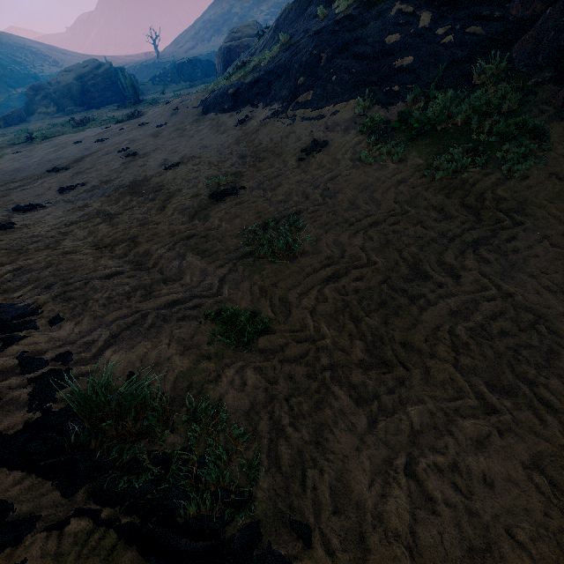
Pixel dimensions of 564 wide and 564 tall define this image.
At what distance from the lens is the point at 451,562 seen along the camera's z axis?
4.53 feet

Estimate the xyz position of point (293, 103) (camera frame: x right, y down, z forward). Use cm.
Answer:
(40, -593, 937)

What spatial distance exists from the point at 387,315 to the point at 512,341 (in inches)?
41.4

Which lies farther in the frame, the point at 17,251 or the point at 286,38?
the point at 286,38

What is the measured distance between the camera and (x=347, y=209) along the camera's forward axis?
487 centimetres

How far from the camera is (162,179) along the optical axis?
7957mm

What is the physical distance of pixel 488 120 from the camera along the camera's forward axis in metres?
5.18

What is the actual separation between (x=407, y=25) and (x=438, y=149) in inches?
197

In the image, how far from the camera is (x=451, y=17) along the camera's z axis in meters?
6.96

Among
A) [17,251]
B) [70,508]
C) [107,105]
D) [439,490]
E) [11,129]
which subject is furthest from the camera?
[107,105]

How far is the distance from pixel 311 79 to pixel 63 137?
62.1 feet

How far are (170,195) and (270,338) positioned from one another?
5.50 metres

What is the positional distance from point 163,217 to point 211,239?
1745mm

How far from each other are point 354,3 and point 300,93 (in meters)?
3.73

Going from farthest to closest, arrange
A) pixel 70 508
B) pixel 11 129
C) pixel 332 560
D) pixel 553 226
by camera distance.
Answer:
pixel 11 129 → pixel 553 226 → pixel 70 508 → pixel 332 560

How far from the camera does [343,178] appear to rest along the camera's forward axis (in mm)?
5684

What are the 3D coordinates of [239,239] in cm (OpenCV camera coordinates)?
(-70, -70, 464)

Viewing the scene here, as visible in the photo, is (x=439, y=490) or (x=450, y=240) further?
(x=450, y=240)

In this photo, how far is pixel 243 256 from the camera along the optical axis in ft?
13.9

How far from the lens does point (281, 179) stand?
6.39m

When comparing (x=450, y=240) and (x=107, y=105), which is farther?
(x=107, y=105)

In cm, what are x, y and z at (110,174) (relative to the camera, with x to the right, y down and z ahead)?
(-568, -358, 934)

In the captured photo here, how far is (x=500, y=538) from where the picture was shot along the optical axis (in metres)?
1.46
